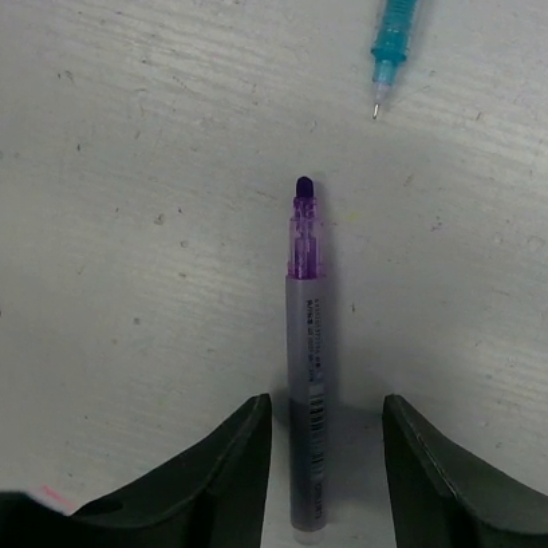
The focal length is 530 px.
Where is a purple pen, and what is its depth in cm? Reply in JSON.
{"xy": [307, 307], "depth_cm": 14.0}
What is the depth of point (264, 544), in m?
0.17
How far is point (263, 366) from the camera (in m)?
0.15
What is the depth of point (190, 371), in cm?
15.6
